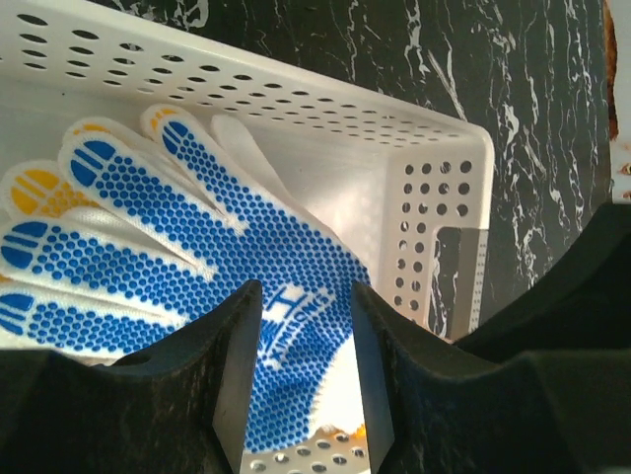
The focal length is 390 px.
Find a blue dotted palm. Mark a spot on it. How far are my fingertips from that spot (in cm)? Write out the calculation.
Where the fingertips would meet: at (306, 289), depth ≈ 14.9 cm
Blue dotted palm: at (254, 237), depth ≈ 19.1 cm
Ahead = object depth - fingertip depth = 19.1 - 14.9 = 4.2 cm
Right of the fingertips ≈ -2.5 cm
Down from the fingertips ≈ -2.0 cm
Distance = √(ahead² + right² + down²) = √(4.2² + (-2.5)² + (-2.0)²) = 5.3 cm
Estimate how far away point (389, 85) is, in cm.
30.9
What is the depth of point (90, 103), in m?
0.19
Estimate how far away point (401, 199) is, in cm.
30.4
